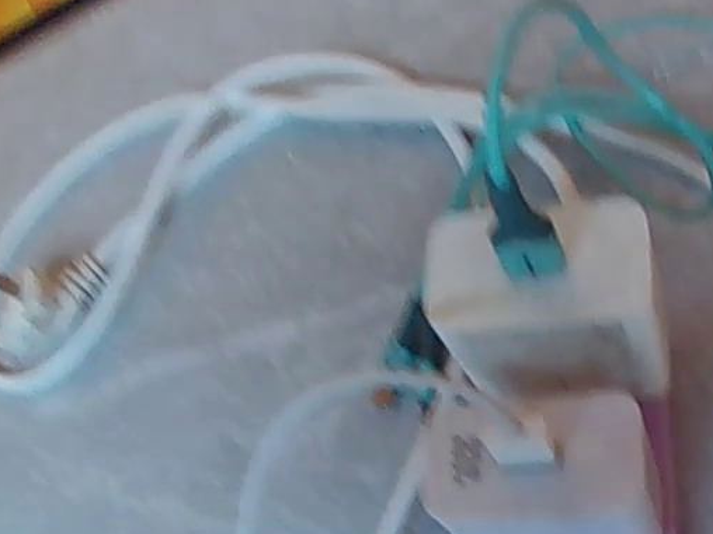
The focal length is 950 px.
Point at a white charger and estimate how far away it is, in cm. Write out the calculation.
Position in the image: (583, 327)
Edges: (426, 316), (658, 294)
Size in pixels = √((658 - 426)² + (316 - 294)²) = 233 px
Physical size ≈ 5.5 cm
Depth = focal length · physical size / size in pixels = 950 · 5.5 / 233 = 22.4 cm
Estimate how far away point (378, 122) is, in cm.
37.1
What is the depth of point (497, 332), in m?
0.221
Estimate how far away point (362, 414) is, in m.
0.317
